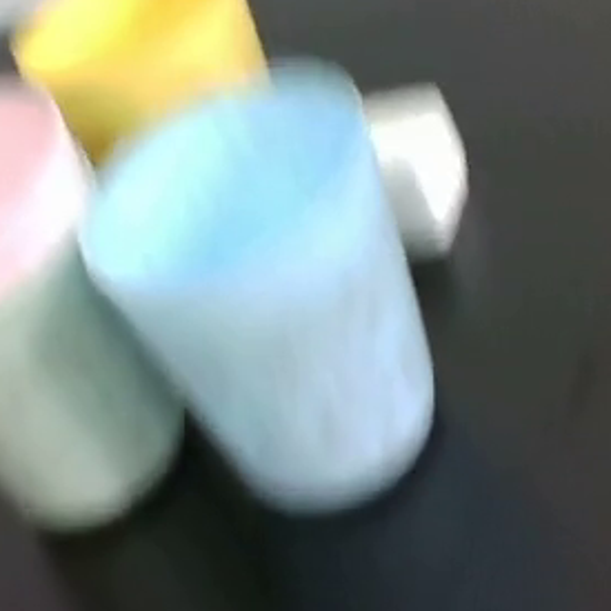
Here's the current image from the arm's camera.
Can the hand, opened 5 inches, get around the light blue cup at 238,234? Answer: Yes
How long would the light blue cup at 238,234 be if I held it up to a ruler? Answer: It's about 4.3 inches long.
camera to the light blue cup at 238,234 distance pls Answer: Around 14.2 inches.
